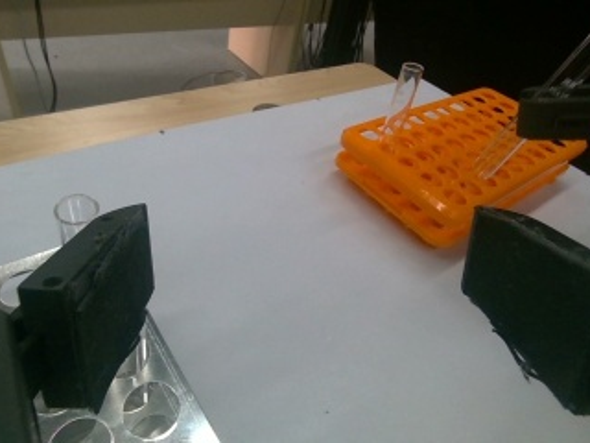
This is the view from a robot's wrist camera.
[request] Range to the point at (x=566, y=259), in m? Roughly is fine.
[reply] Somewhere near 0.07 meters.
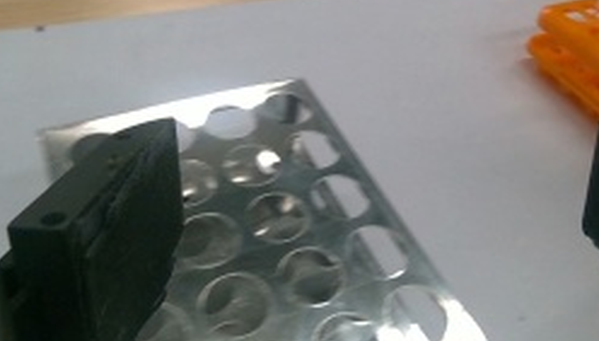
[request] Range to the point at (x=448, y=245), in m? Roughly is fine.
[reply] Somewhere near 0.26 meters.
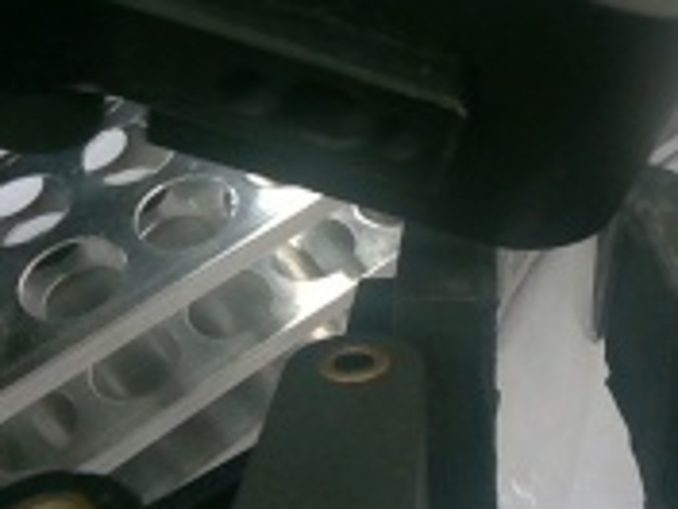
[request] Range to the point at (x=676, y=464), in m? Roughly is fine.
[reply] Somewhere near 0.08 meters.
